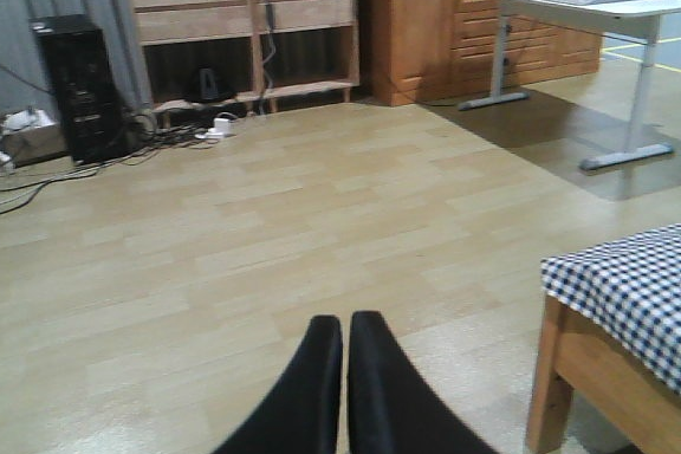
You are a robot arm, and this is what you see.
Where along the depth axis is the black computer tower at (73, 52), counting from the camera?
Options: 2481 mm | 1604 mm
2481 mm
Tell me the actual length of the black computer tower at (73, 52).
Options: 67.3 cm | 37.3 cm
67.3 cm
